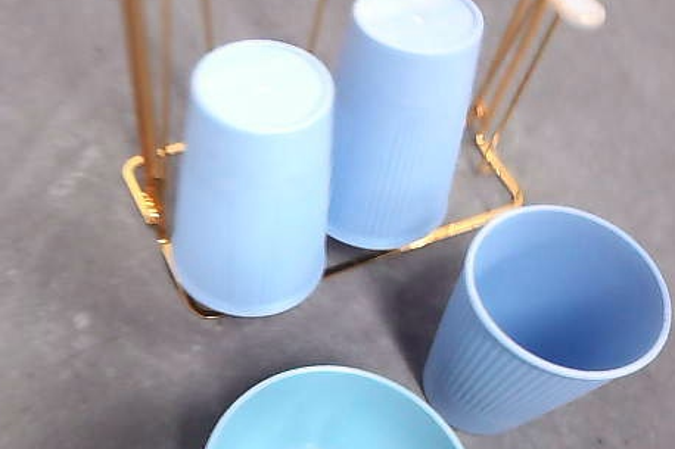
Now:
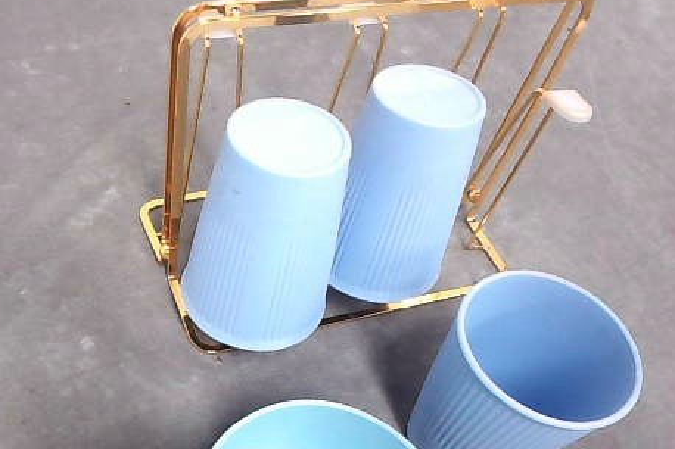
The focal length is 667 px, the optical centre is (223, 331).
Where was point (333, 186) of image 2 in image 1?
[317, 137]
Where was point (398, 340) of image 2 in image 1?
[409, 284]
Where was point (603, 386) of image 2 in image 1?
[627, 328]
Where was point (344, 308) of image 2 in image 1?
[347, 255]
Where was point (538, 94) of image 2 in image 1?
out of view
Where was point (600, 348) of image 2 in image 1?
[624, 283]
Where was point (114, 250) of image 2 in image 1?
[100, 217]
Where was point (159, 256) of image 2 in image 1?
[148, 219]
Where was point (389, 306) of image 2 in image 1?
[397, 250]
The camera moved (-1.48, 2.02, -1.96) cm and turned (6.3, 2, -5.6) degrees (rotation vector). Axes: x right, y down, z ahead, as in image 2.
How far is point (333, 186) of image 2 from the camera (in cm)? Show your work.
In image 1: (317, 137)
Lens distortion: small
Without the rotation = (317, 137) rotated by (-6.3, -2, 5.6) degrees = (306, 224)
Parallax in y = 224 - 186 = 38 px
Pixels from centre = 224 - 331 = -107 px
Depth = (focal length · move down - pixels from centre · move ahead) / parallax = (667 · 2.02 - (-107) · (-1.96)) / 38 = (1347.34 - 209.72) / 38 = 1137.62 / 38 = 29.9 cm
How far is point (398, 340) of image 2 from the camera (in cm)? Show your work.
In image 1: (409, 284)
Lens distortion: small
Without the rotation = (409, 284) rotated by (-6.3, -2, 5.6) degrees = (384, 374)
Parallax in y = 374 - 340 = 34 px
Pixels from centre = 374 - 331 = 43 px
Depth = (focal length · move down - pixels from centre · move ahead) / parallax = (667 · 2.02 - 43 · (-1.96)) / 34 = (1347.34 - (-84.28)) / 34 = 1431.62 / 34 = 42.1 cm
